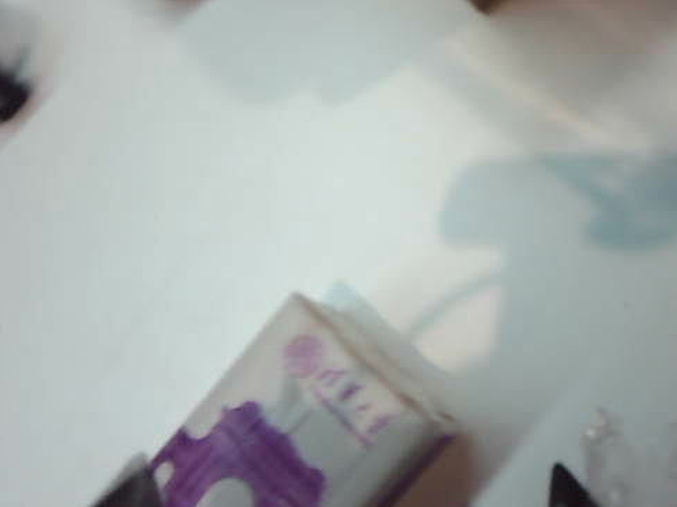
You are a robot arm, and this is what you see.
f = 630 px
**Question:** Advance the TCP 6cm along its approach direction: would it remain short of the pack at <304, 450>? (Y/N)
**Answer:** N

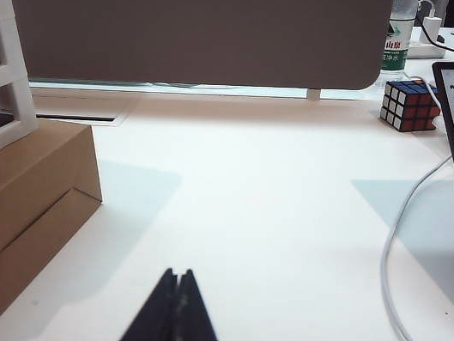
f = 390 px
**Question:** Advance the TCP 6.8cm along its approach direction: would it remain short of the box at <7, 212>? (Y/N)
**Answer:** Y

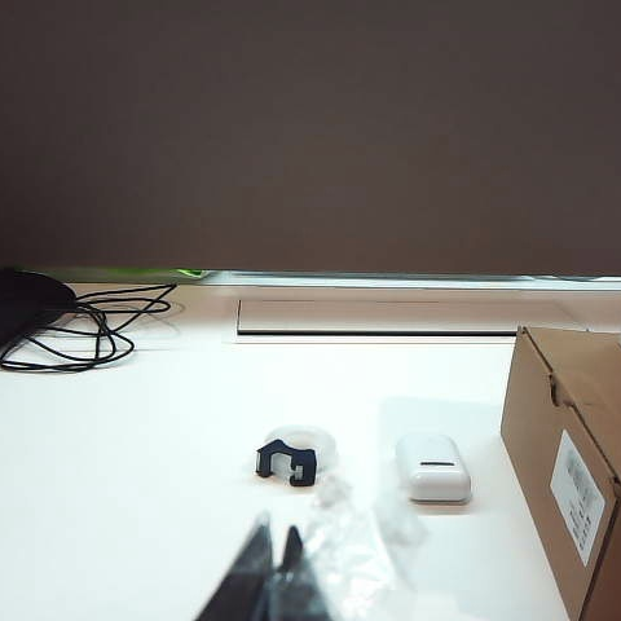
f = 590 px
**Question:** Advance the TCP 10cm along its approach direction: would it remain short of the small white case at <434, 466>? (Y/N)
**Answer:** Y

